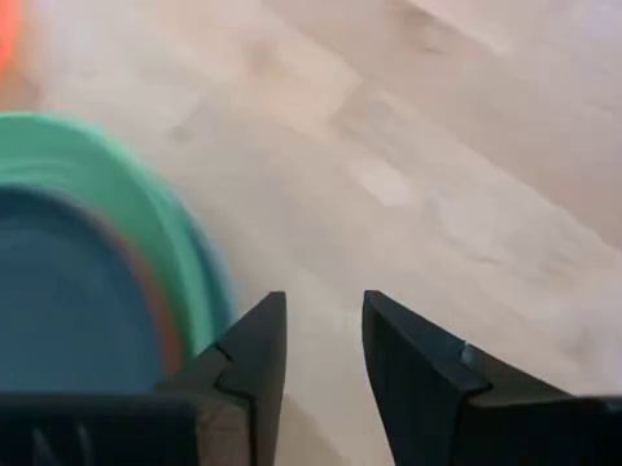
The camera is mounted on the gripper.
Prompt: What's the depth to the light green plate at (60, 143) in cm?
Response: 18.8

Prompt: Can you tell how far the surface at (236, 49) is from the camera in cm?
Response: 24.0

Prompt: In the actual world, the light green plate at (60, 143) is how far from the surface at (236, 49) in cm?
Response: 11.1

